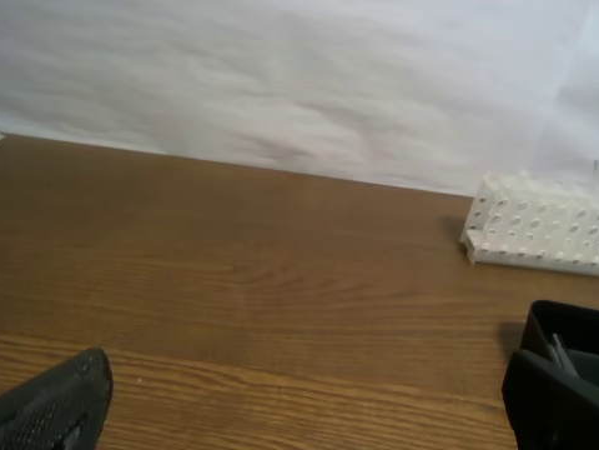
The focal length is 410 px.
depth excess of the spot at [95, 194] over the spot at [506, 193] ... 7.8 centimeters.
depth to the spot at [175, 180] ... 57.7 centimeters.
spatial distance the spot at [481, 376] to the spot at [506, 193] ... 21.3 centimeters.
